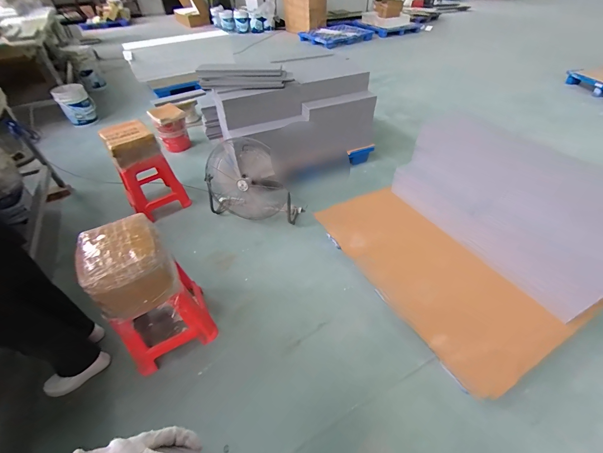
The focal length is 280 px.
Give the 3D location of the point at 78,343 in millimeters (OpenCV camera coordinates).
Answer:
(-1078, 563, 1374)

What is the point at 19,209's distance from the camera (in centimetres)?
192.6

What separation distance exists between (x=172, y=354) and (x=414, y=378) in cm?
113.1

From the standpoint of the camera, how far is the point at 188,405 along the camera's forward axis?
1251mm

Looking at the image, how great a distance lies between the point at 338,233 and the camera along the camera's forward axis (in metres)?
1.860

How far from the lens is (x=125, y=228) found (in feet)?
3.581

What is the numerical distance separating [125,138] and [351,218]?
143.3 centimetres

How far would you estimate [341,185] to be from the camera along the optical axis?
2.261m

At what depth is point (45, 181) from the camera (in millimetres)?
2041

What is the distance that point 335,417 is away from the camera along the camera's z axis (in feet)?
4.106

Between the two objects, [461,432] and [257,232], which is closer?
[461,432]

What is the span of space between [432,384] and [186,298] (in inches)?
45.32

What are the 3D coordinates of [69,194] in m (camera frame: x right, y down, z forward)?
(-1.815, -0.255, 2.231)

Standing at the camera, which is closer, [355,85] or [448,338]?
[448,338]

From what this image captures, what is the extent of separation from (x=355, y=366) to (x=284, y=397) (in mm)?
363

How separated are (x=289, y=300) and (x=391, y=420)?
710 mm

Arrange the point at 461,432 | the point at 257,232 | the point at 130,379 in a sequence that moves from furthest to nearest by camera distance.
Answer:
the point at 257,232 → the point at 130,379 → the point at 461,432

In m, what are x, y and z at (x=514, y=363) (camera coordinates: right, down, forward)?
(0.895, 0.574, 1.184)

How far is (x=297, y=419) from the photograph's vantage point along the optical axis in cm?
126.2

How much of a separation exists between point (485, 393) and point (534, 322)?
39.8cm

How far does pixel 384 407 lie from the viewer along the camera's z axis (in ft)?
4.091

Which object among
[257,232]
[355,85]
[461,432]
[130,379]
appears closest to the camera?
[461,432]

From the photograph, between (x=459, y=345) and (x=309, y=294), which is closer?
(x=459, y=345)
